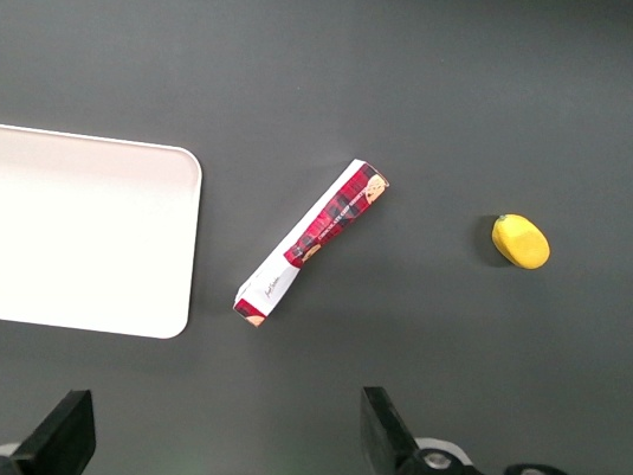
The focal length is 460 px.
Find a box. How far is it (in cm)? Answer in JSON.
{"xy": [310, 242], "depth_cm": 55.2}
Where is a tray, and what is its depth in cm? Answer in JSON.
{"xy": [53, 226], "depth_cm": 59.0}
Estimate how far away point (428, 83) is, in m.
0.57
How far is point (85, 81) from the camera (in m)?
0.56
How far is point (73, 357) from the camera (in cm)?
62.7
